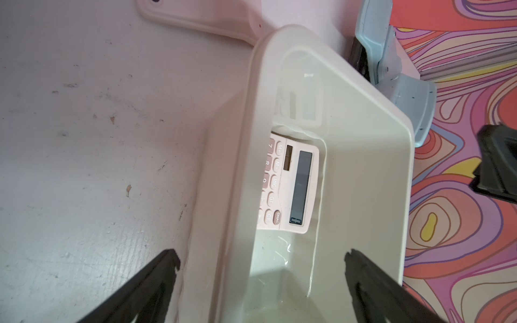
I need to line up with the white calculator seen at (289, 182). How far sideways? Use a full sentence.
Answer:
With respect to the gripper tips, the lateral displacement of the white calculator seen at (289, 182) is 4.1 centimetres to the right.
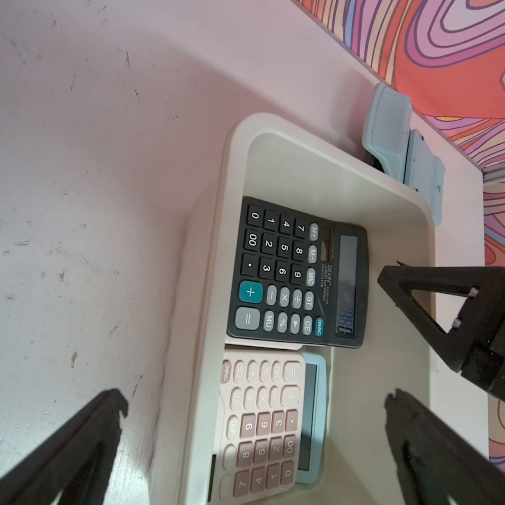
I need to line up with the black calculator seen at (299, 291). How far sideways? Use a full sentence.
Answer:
With respect to the gripper tips, the lateral displacement of the black calculator seen at (299, 291) is 4.5 centimetres to the right.
